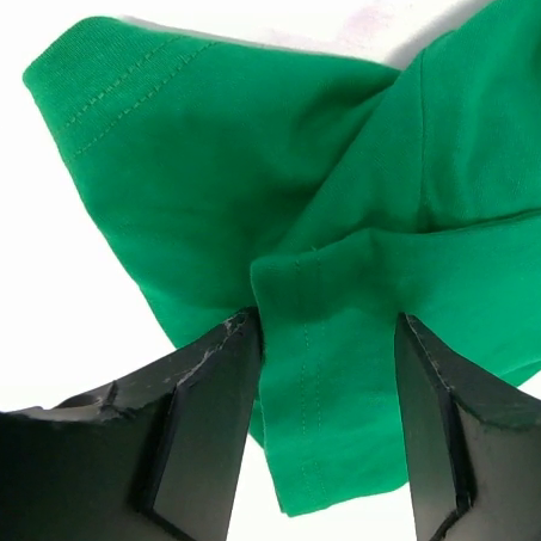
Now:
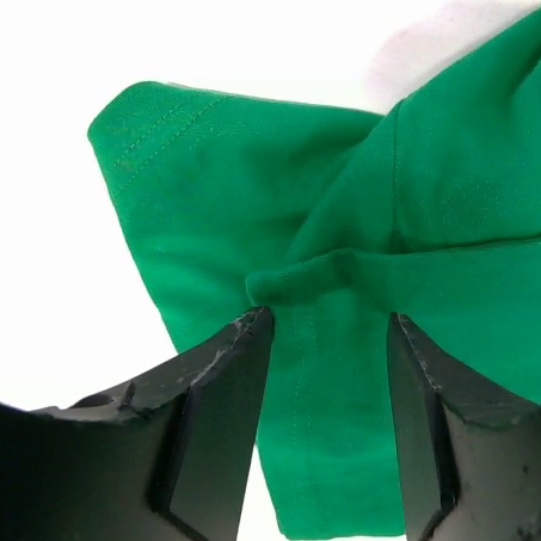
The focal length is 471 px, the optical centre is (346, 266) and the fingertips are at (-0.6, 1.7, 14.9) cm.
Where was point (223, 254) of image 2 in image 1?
[213, 230]
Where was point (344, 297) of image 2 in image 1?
[361, 280]
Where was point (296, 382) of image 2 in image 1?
[302, 367]
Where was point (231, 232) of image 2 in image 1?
[221, 204]
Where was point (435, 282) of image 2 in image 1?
[467, 258]
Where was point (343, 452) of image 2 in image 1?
[346, 428]
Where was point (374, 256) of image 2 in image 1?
[399, 235]
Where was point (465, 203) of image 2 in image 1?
[503, 174]
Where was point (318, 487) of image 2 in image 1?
[320, 463]
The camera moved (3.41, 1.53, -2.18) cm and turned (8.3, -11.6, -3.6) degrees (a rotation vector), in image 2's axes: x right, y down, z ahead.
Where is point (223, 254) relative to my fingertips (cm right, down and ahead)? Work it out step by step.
Match in image 1: (213, 230)
Lens distortion: small
Corrected for the turn = (213, 230) rotated by (-8.3, 11.6, 3.6) degrees = (312, 294)
Disparity in x = 312 - 223 = 89 px
Pixels from centre = 312 - 346 = -34 px
Depth = (focal length * move right - pixels from centre * move ahead) / disparity = (471 * 3.41 - (-34) * (-2.18)) / 89 = (1606.11 - 74.12) / 89 = 1531.99 / 89 = 17.2 cm
Right of the camera = (x - centre x) * depth / focal length = (223 - 346) * 17.2 / 471 = -4.5 cm
Down from the camera = (y - centre y) * depth / focal length = (254 - 266) * 17.2 / 471 = -0.4 cm
From the fingertips = (right, down, depth) - fingertips = (-4.5, -0.4, 17.2) - (-0.6, 1.7, 14.9) = (-3.9, -2.1, 2.3) cm
Between the fingers? no
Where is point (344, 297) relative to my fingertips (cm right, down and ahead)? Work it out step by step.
Match in image 1: (361, 280)
Lens distortion: small
Corrected for the turn = (361, 280) rotated by (-8.3, 11.6, 3.6) degrees = (456, 355)
Disparity in x = 456 - 344 = 112 px
Pixels from centre = 456 - 346 = 110 px
Depth = (focal length * move right - pixels from centre * move ahead) / disparity = (471 * 3.41 - 110 * (-2.18)) / 112 = (1606.11 - (-239.8)) / 112 = 1845.91 / 112 = 16.5 cm
Right of the camera = (x - centre x) * depth / focal length = (344 - 346) * 16.5 / 471 = -0.1 cm
Down from the camera = (y - centre y) * depth / focal length = (297 - 266) * 16.5 / 471 = 1.1 cm
From the fingertips = (right, down, depth) - fingertips = (-0.1, 1.1, 16.5) - (-0.6, 1.7, 14.9) = (0.5, -0.6, 1.6) cm
Between the fingers? maybe
